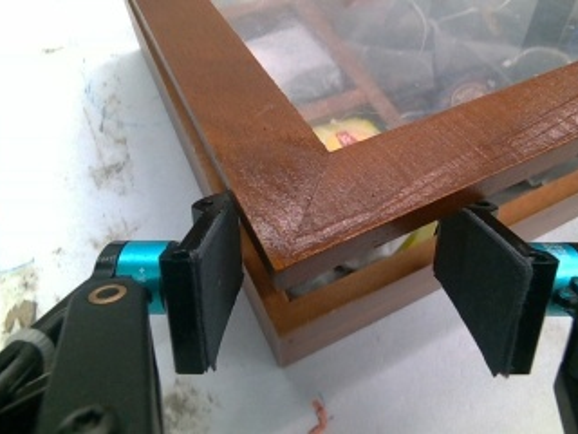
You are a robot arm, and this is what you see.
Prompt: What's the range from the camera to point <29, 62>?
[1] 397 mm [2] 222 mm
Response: [2]

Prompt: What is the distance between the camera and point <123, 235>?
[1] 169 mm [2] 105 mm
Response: [1]

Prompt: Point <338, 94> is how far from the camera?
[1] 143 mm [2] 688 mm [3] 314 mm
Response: [1]

